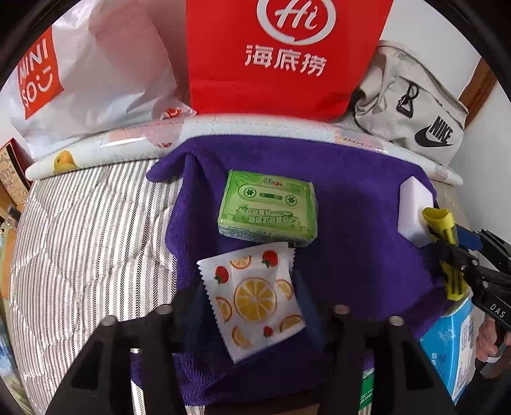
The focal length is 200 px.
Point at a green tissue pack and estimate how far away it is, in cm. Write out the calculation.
Location: (268, 207)
Endpoints: (221, 202), (316, 216)
Size in pixels = sqrt((316 - 221)^2 + (216 - 202)^2) = 96 px
Physical size: about 7.5 cm
Distance from the camera = focal length * physical size / size in pixels = 200 * 7.5 / 96 = 15.6 cm
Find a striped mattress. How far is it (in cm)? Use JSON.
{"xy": [83, 236], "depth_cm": 14.3}
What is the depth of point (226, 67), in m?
0.172
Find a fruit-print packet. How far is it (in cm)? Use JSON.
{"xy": [254, 298], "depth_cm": 11.0}
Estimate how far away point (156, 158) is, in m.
0.191
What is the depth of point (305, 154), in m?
0.182
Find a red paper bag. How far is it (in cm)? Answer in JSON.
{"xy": [281, 54], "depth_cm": 15.9}
